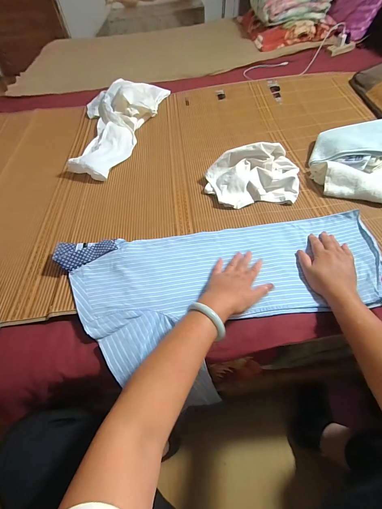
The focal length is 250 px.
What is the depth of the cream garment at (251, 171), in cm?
68.1
